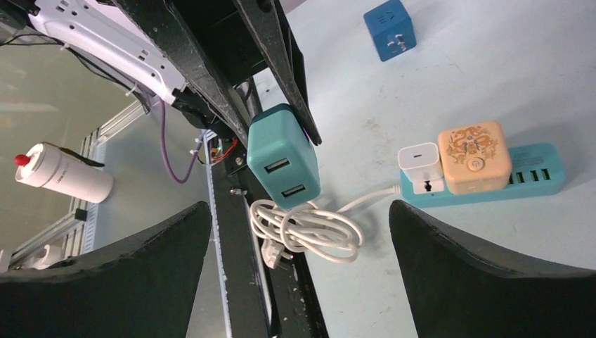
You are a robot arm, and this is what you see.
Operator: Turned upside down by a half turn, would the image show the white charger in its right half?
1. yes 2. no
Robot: 2. no
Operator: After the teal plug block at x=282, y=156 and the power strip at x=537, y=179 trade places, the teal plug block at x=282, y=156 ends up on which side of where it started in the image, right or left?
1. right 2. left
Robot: 1. right
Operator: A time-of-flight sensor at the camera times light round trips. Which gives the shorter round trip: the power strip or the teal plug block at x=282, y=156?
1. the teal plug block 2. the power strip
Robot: 1. the teal plug block
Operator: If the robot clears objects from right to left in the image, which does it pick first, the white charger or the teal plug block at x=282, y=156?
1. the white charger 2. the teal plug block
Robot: 1. the white charger
